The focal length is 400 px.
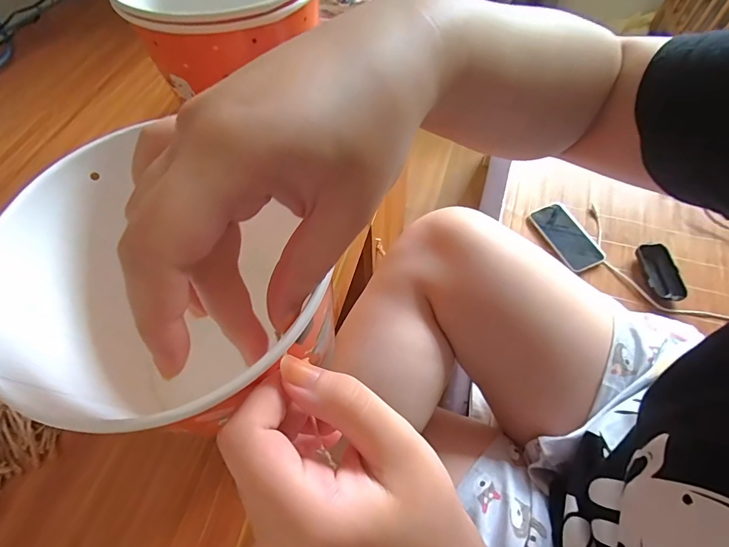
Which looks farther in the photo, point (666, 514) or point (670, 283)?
point (670, 283)

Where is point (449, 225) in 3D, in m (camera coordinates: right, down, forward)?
(0.094, -0.054, 0.441)

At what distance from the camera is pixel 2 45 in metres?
0.52

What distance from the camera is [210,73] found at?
0.31m

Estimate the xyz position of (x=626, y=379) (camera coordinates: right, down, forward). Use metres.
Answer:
(0.271, 0.109, 0.410)

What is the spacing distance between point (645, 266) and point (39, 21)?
101.3 cm

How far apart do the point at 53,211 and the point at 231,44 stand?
0.17 meters

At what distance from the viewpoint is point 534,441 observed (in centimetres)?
41.8

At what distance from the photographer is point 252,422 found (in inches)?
5.74

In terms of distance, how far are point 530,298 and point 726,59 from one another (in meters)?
0.25

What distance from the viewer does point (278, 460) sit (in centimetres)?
14.2

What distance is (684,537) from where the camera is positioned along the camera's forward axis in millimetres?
242

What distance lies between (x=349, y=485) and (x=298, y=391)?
0.131ft

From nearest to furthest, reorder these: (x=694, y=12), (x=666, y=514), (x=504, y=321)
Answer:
(x=666, y=514), (x=504, y=321), (x=694, y=12)

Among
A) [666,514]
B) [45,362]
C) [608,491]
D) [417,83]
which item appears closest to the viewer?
[417,83]

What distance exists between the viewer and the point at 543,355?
0.42 m

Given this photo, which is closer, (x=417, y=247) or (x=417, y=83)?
(x=417, y=83)

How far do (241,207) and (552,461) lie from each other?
414mm

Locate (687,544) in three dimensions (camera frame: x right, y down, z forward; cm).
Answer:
(19.5, 16.3, 23.9)

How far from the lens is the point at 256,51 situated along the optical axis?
0.30 meters

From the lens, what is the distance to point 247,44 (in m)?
0.30

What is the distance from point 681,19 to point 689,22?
50 millimetres

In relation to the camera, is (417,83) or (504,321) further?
(504,321)
